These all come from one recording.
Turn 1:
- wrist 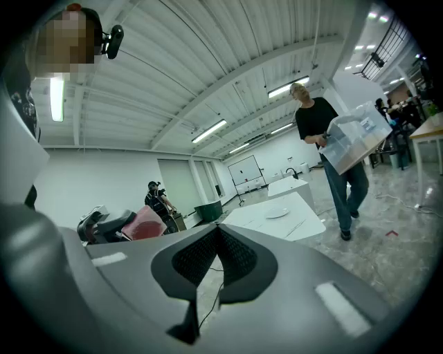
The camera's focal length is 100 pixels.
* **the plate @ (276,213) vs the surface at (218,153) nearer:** the plate @ (276,213)
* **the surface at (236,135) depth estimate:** 4.64m
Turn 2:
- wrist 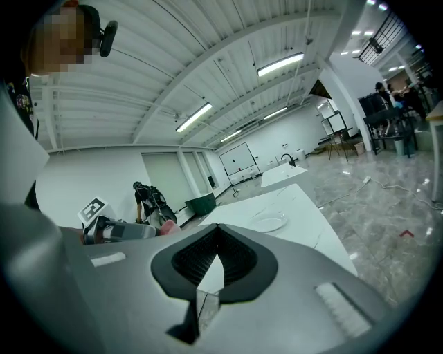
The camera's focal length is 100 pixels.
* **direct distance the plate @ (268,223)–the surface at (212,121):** 3.64m
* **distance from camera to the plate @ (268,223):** 0.41m
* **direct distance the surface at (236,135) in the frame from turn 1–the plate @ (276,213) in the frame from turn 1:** 4.51m
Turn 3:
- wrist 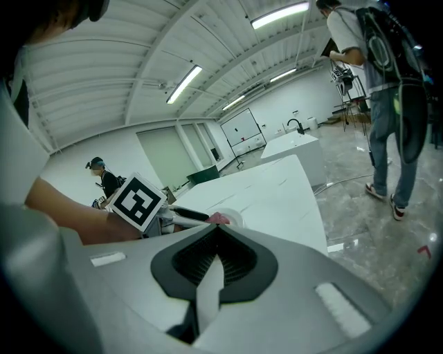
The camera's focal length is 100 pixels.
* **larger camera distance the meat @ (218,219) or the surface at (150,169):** the surface at (150,169)
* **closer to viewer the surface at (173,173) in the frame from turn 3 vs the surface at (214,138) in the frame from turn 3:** the surface at (173,173) in the frame from turn 3
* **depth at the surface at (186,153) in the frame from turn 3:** 3.90m
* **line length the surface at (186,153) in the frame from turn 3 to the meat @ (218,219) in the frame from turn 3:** 4.03m
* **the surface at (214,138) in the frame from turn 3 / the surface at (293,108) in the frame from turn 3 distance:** 3.90m
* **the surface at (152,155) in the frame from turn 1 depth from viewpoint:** 2.99m
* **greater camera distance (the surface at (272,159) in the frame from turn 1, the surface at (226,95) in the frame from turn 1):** the surface at (272,159) in the frame from turn 1
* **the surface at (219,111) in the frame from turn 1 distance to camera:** 2.68m
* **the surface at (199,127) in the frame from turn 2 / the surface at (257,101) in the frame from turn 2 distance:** 2.42m
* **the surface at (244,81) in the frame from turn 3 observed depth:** 3.25m
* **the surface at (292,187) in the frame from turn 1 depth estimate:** 1.76m
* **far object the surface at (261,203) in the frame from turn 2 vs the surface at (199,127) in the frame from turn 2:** the surface at (199,127) in the frame from turn 2
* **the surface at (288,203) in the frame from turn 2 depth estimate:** 0.49m
